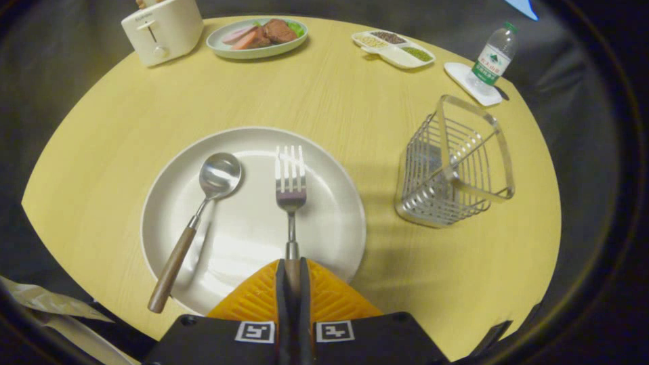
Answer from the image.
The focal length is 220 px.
distance from camera to the holder @ <456, 163> (cm) = 24.4
the spoon camera range (cm) = 21.5
more distant: pixel <313, 198> or the coaster = coaster
plate pixel = <331, 221>
